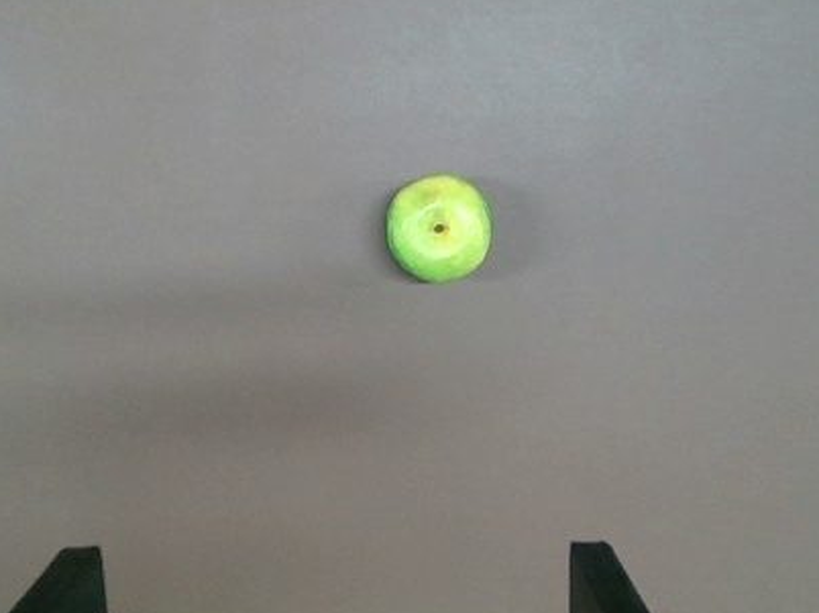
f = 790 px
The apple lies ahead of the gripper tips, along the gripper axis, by 420 mm.
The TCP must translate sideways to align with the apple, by 49 mm right.
